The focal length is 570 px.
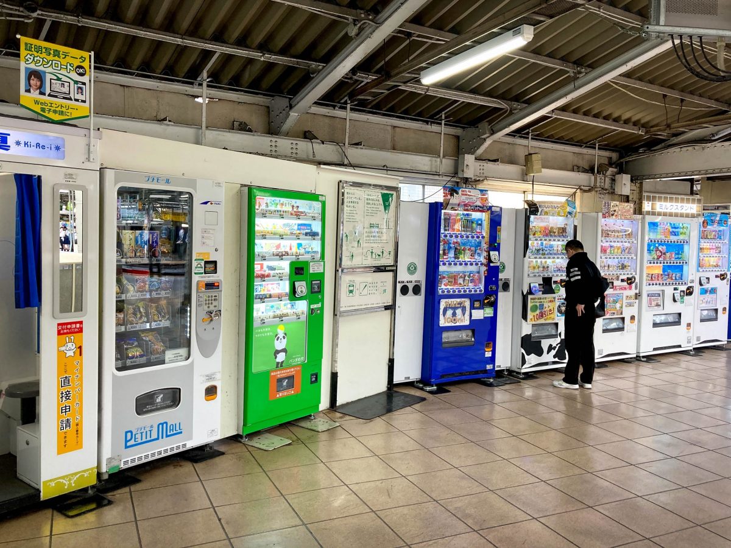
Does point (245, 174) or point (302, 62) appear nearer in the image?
point (245, 174)

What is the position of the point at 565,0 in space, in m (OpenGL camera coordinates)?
(1.86, 2.54, -5.27)

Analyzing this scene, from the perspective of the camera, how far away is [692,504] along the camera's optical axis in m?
3.84

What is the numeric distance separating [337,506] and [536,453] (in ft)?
6.16

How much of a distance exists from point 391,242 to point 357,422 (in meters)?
1.92

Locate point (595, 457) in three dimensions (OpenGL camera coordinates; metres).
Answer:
(1.86, -1.49, -4.61)

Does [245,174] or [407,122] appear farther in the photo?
[407,122]

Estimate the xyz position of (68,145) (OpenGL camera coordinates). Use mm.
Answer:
(-1796, 775, -3438)

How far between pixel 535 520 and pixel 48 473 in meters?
3.00

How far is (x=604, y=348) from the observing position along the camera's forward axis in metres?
8.06

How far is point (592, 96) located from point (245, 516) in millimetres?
7813

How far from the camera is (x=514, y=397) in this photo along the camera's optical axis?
6.28m

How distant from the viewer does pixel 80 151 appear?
3494 mm

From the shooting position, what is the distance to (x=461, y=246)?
6.63 meters

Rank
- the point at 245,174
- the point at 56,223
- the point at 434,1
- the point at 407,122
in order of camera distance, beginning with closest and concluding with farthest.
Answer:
1. the point at 56,223
2. the point at 245,174
3. the point at 434,1
4. the point at 407,122

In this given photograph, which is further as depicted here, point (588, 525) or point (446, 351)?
point (446, 351)

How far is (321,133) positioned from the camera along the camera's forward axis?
24.9ft

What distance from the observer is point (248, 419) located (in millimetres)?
4637

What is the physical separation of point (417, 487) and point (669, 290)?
21.3ft

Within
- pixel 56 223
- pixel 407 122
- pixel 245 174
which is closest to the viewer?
pixel 56 223

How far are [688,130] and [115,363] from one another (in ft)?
32.5

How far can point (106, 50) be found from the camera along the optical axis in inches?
231

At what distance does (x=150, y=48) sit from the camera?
5.98 meters
